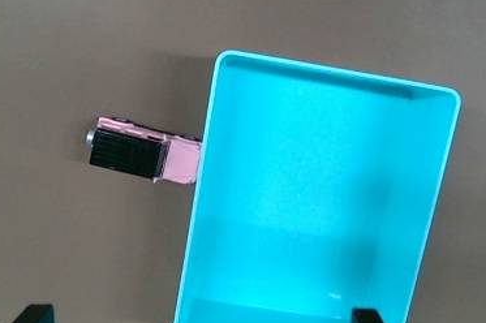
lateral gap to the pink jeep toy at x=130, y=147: Left: 101 millimetres
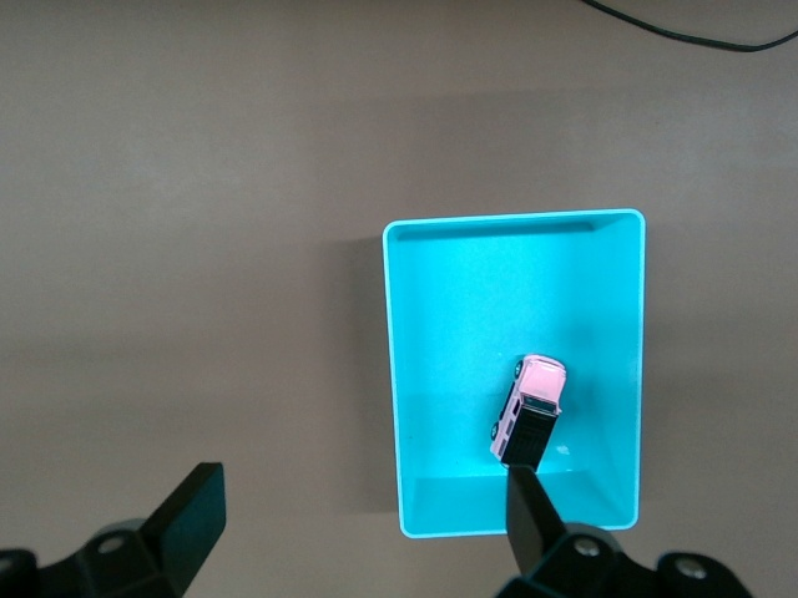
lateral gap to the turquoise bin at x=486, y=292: Right: 112 millimetres
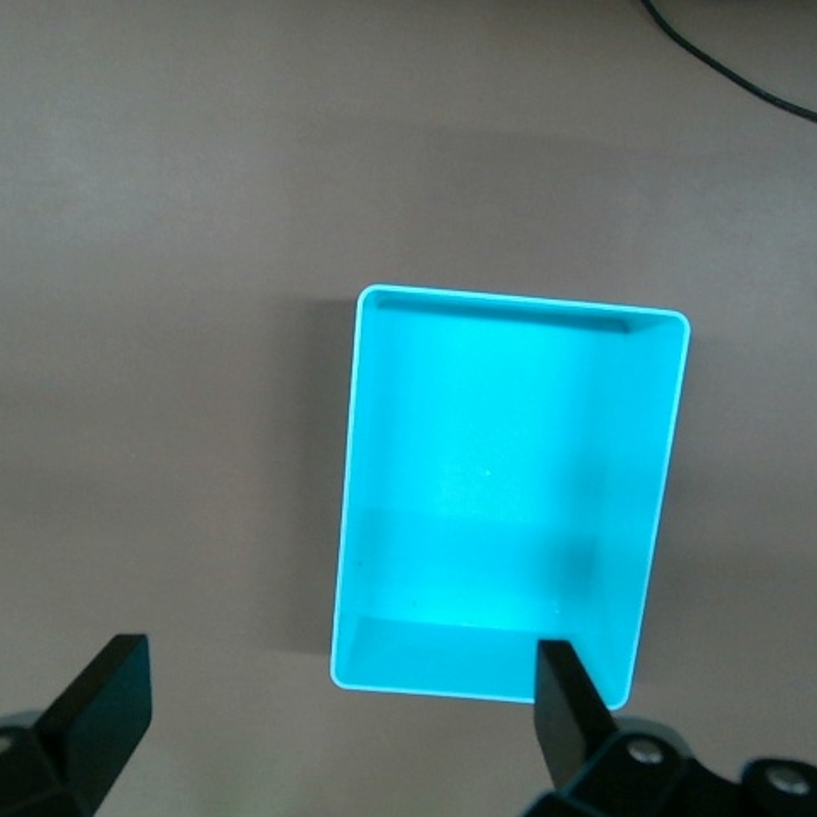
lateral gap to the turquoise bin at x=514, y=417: Right: 125 millimetres
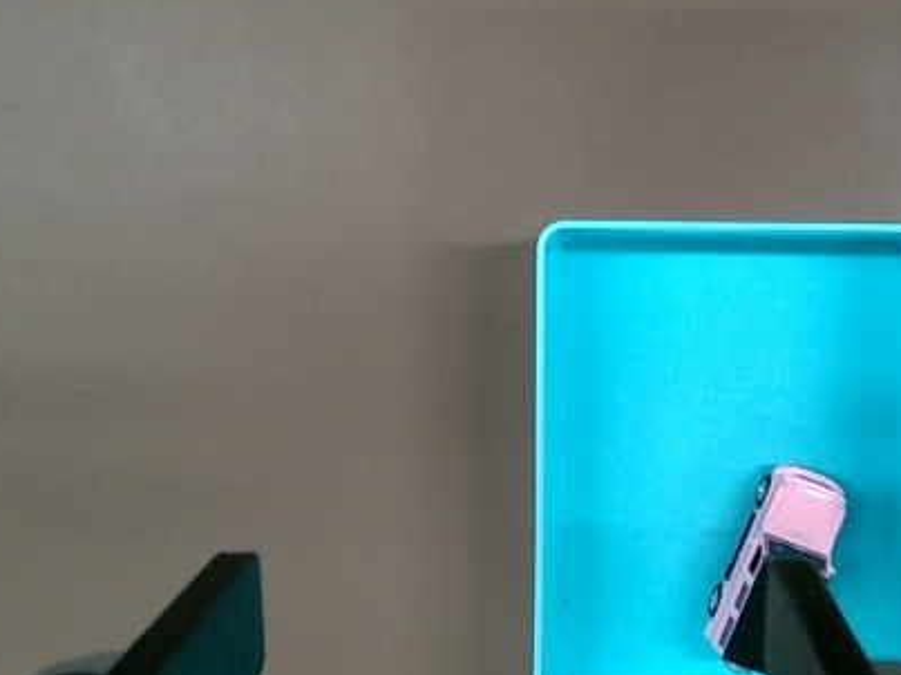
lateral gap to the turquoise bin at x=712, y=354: Right: 101 millimetres
